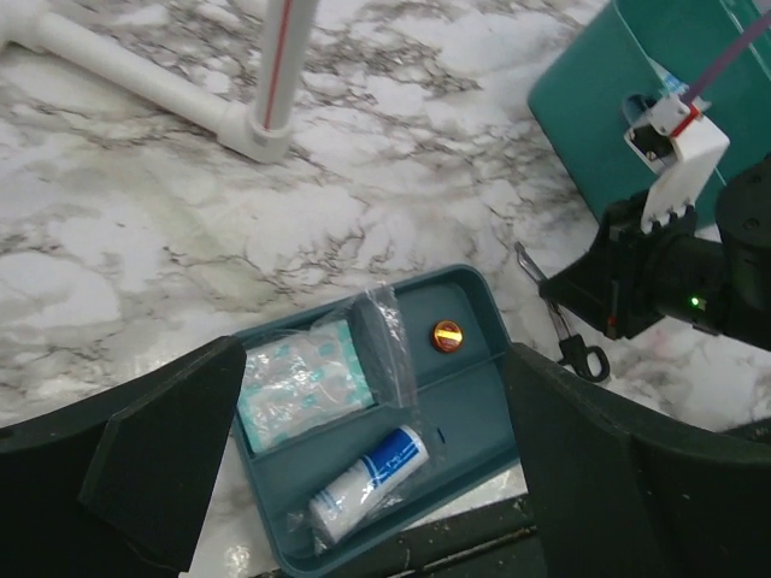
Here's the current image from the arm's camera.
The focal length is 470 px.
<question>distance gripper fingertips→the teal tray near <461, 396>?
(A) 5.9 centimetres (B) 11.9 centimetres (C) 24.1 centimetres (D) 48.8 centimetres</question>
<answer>(C)</answer>
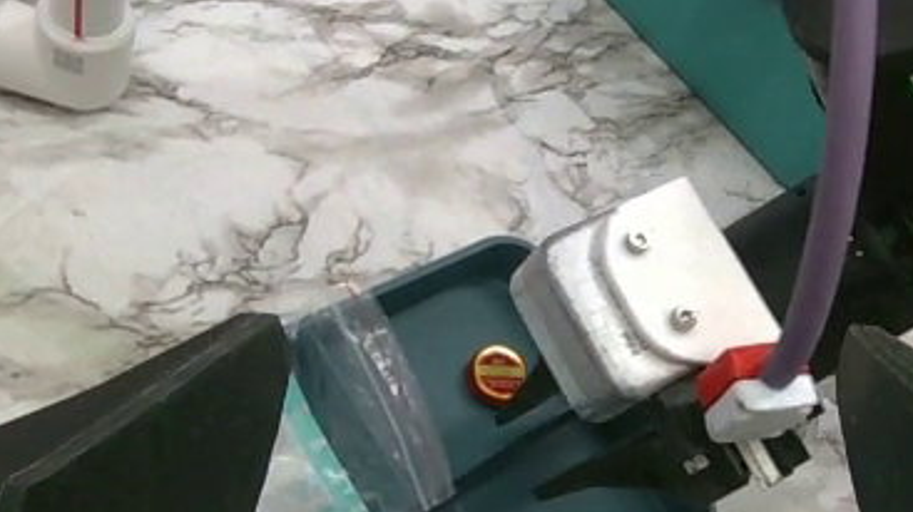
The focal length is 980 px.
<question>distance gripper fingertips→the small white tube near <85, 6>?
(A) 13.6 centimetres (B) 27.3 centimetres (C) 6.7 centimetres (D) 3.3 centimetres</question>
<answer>(B)</answer>
